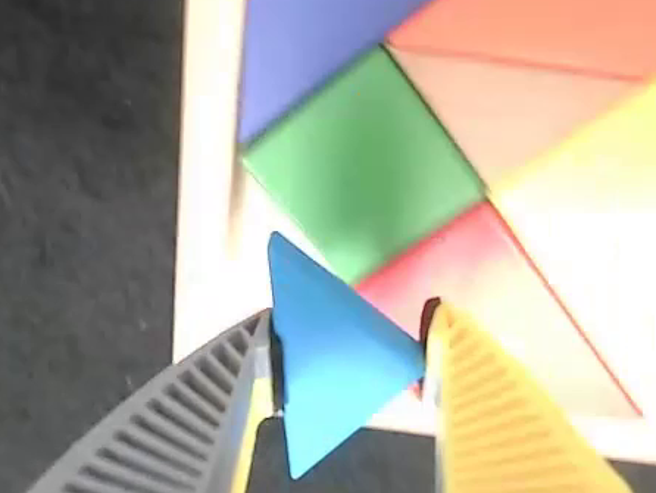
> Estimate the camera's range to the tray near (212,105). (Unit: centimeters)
13.9 centimetres
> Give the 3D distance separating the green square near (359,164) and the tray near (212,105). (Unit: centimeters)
3.3 centimetres
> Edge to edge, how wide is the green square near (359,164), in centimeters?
3.8 centimetres
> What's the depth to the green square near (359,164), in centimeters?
14.2 centimetres
